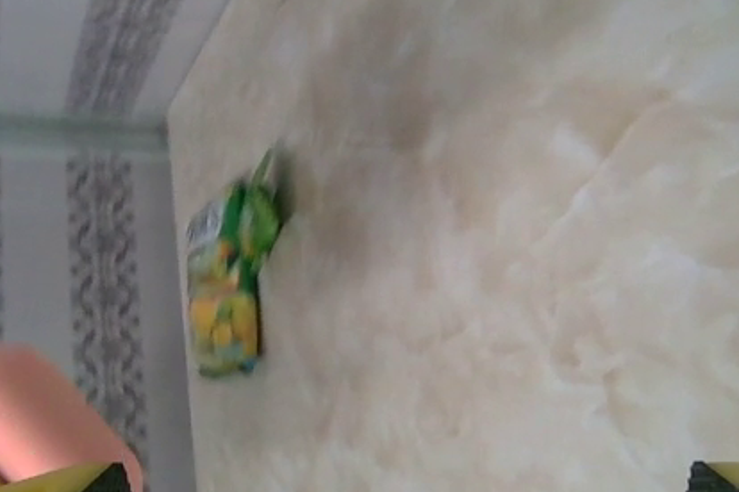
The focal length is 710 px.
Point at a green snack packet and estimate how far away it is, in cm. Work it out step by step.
Pixel: (231, 236)
Edge pixels: (232, 184), (232, 371)
Span in pixels = 371 - 184 = 187 px
Physical span ~ 14.4 cm
Distance from the camera = focal length * physical span / span in pixels = 710 * 14.4 / 187 = 54.7 cm
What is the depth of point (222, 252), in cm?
54.8
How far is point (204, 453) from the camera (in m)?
0.679
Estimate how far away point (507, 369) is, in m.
0.287
